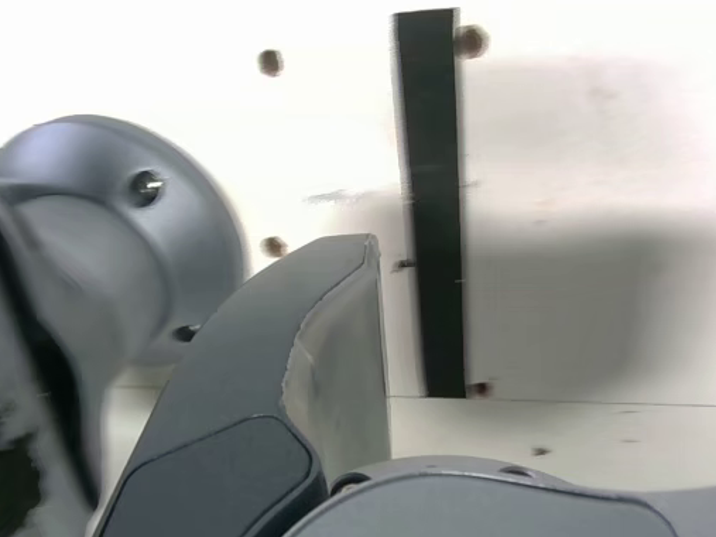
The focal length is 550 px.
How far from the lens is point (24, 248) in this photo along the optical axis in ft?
0.462

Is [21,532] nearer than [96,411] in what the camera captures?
Yes

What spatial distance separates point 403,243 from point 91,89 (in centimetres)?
12.2

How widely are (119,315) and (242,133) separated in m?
0.074

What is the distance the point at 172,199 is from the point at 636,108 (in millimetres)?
155

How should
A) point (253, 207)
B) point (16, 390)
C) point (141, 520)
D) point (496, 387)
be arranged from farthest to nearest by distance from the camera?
1. point (496, 387)
2. point (253, 207)
3. point (16, 390)
4. point (141, 520)

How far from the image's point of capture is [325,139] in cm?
19.0

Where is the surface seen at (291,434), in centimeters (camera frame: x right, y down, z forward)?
(-0.9, 2.2, 7.1)

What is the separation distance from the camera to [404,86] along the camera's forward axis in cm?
17.8

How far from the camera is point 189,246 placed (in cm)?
20.0

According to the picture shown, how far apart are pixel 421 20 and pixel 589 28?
0.049 metres

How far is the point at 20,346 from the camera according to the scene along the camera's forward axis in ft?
0.456

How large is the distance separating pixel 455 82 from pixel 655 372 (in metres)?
0.136

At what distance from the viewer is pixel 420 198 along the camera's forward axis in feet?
0.638

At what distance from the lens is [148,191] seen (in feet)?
0.633

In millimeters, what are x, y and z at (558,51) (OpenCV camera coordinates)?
(60, -65, 165)

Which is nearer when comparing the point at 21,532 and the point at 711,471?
the point at 21,532

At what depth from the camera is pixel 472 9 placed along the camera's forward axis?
164 mm

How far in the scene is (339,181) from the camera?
0.196 metres

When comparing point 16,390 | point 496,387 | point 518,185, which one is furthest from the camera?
point 496,387

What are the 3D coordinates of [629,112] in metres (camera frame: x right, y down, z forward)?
(0.084, -0.048, 0.169)

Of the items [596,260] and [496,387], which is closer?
[596,260]

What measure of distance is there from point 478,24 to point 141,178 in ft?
0.395
